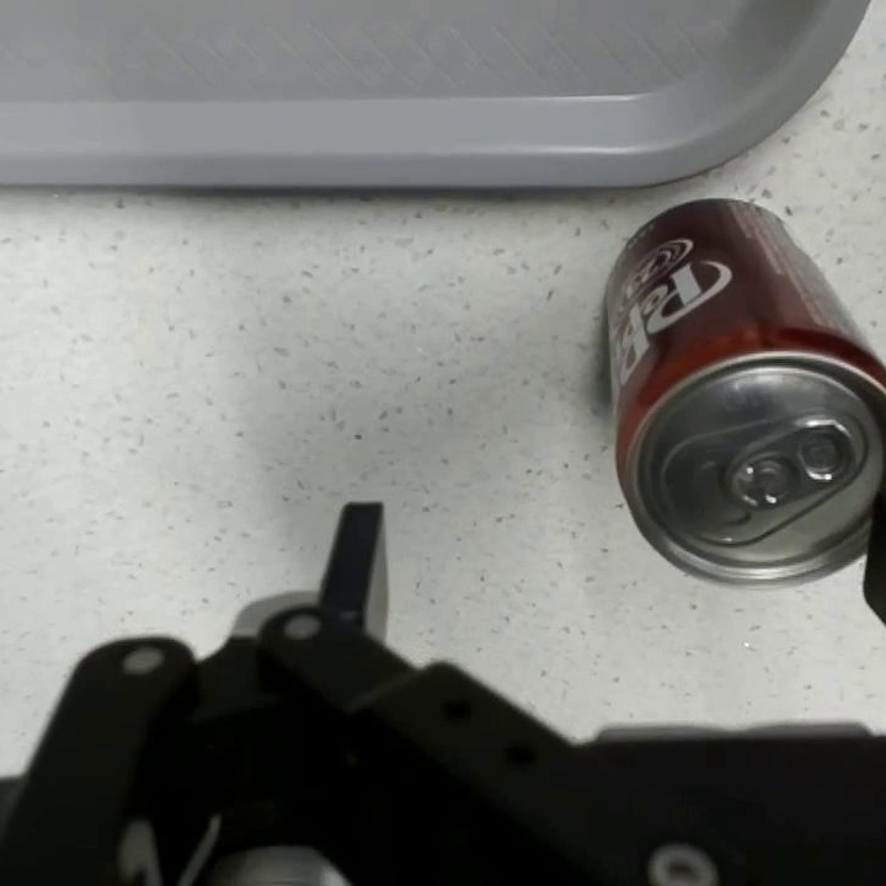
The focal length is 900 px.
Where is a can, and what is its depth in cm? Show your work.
Pixel: (764, 441)
Edges: (620, 481), (852, 321)
Span in pixels = √((852 − 620)² + (481 − 321)²) = 282 px
Real span ≈ 5.2 cm
Distance = focal length × real span ÷ span in pixels = 900 × 5.2 ÷ 282 = 16.6 cm
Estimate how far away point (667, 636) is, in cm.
32.7
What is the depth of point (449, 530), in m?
0.316
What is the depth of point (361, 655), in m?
0.106
